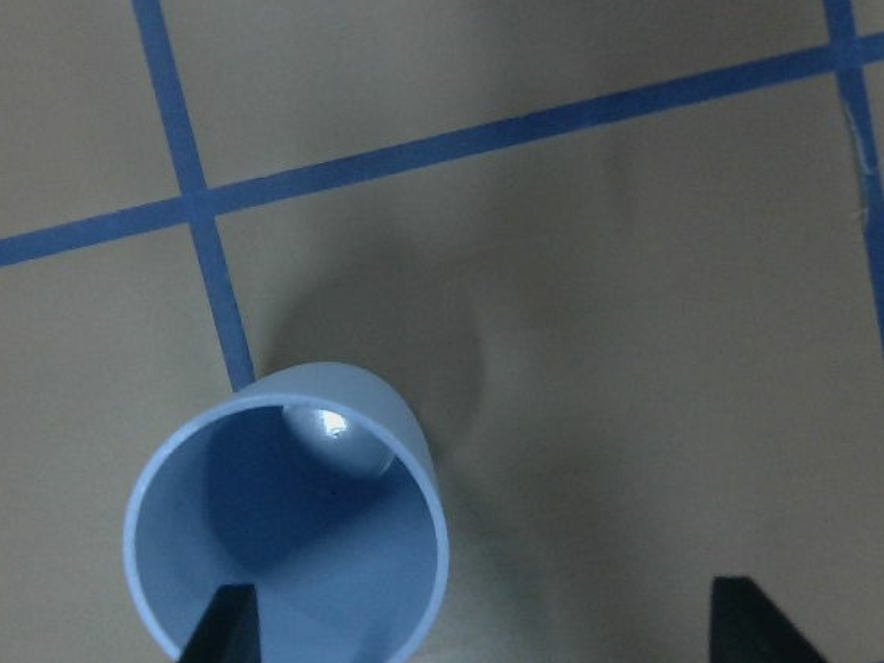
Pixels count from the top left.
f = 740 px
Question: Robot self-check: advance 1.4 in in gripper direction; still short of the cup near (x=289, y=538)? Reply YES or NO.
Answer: YES

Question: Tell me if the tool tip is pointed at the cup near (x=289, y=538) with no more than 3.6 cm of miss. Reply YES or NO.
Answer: NO

